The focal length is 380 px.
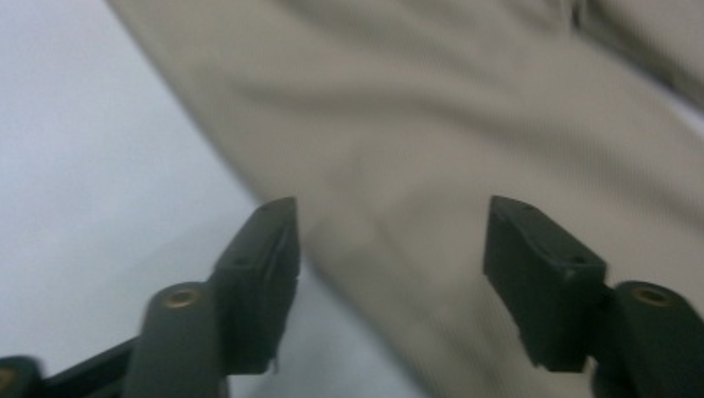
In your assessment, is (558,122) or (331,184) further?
(558,122)

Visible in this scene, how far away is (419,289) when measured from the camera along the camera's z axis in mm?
108

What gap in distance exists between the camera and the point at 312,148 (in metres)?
0.14

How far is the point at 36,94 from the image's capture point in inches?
5.46

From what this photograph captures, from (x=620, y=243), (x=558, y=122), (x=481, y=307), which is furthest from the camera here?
(x=558, y=122)

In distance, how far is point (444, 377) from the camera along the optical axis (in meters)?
0.10

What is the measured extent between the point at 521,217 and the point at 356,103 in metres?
0.09

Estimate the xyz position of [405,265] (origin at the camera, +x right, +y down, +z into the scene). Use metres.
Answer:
(0.018, 0.022, 0.128)

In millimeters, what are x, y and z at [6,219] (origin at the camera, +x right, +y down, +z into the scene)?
(-108, 6, 119)

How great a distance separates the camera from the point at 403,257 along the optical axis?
13.0 centimetres

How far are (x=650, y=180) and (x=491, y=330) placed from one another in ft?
0.35

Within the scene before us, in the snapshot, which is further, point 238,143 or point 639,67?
point 639,67

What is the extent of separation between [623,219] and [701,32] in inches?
5.35

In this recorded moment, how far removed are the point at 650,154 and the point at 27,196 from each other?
0.774 feet

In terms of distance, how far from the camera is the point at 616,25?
19.4 cm

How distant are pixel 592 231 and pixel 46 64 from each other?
21.2cm

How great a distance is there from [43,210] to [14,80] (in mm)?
57

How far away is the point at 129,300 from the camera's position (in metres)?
0.11

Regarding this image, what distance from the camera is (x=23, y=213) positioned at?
0.12 meters

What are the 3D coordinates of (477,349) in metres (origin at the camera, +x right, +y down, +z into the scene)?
(0.033, 0.039, 0.099)

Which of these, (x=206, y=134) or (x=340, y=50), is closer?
(x=206, y=134)

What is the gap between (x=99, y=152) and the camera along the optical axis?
0.13 meters

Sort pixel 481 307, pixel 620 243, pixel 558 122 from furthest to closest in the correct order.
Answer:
pixel 558 122, pixel 620 243, pixel 481 307
